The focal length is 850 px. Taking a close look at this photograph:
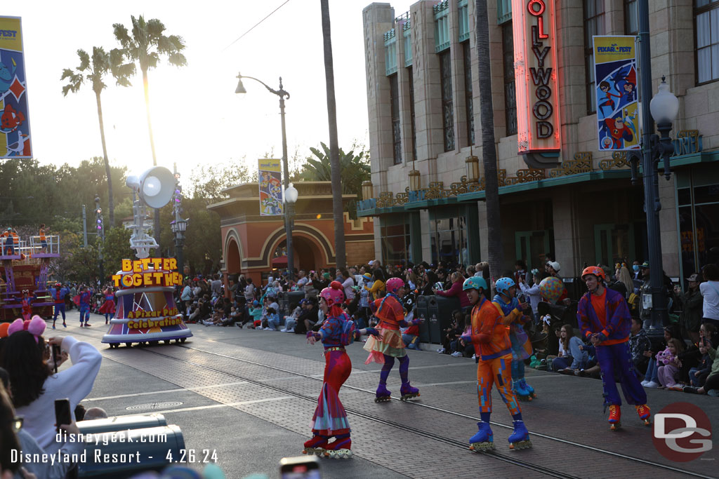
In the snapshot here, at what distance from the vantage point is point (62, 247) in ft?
238

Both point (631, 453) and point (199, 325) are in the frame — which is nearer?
point (631, 453)

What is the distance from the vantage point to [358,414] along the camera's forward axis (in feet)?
38.3

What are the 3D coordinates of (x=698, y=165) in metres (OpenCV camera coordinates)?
(7.66, -1.67, 19.12)

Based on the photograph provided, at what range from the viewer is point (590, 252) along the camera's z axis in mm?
23938

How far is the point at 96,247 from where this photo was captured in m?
62.6

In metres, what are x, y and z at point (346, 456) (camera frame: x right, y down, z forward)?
(-0.14, 2.38, 9.23)

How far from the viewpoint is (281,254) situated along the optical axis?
5859cm

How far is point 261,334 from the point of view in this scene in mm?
27281

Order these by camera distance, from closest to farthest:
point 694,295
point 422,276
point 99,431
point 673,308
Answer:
point 99,431 → point 694,295 → point 673,308 → point 422,276

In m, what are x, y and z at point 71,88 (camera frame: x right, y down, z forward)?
(-18.73, -9.84, 55.09)

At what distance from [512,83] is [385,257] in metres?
10.6

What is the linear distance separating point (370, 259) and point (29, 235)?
4007cm

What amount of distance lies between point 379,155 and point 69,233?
4915 centimetres

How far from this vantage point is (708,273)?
13.1 m

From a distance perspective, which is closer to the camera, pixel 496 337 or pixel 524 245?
pixel 496 337

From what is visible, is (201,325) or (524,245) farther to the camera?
(201,325)

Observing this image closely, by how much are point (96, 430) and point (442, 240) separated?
25.4 meters

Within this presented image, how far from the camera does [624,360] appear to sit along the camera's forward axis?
10.2m

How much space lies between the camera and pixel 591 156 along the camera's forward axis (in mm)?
22359

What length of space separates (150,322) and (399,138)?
1350 centimetres

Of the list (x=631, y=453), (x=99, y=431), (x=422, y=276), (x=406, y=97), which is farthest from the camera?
(x=406, y=97)

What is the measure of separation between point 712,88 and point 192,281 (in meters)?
31.1
